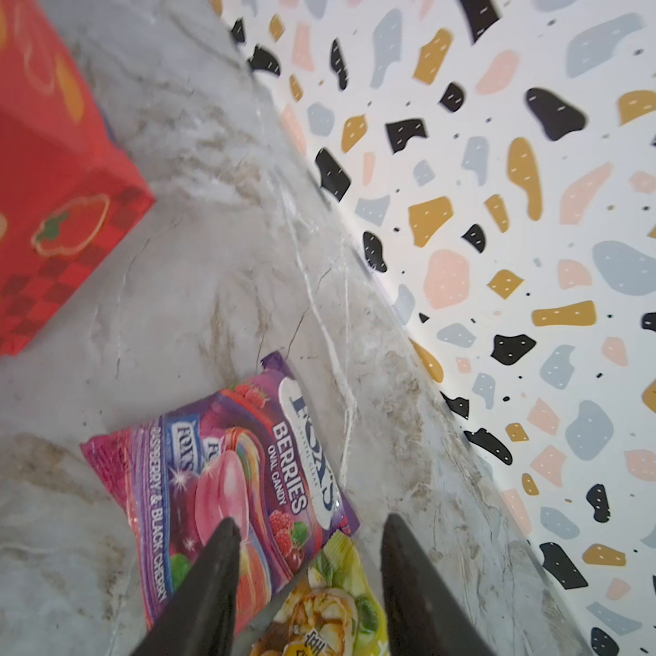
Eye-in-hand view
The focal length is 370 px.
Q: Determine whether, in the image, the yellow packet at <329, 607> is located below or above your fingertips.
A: below
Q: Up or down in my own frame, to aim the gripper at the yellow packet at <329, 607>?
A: down
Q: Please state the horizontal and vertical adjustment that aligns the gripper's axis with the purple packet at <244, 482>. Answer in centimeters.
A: left by 3.8 centimeters, down by 8.5 centimeters
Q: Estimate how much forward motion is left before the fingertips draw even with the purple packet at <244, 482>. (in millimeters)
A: 91 millimeters
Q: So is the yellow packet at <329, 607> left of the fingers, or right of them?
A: right
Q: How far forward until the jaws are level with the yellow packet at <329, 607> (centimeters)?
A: 6.1 centimeters
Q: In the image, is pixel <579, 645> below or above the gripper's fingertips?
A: below
